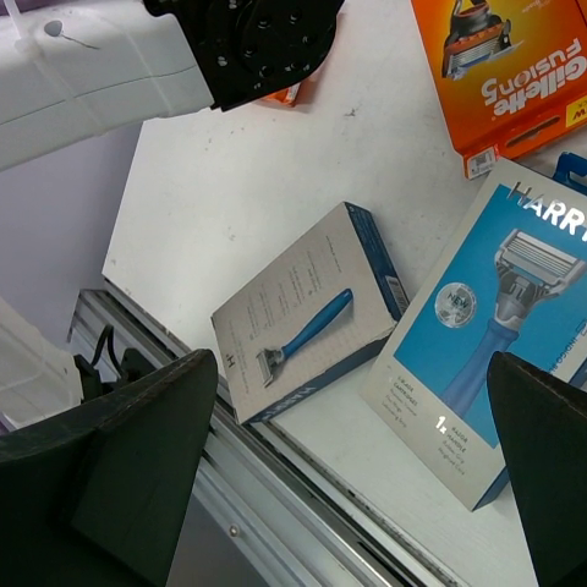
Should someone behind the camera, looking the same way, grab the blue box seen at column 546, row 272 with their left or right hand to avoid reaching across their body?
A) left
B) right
B) right
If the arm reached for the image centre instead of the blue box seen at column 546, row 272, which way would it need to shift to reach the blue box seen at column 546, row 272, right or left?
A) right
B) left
A) right
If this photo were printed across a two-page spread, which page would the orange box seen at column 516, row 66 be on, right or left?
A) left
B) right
B) right
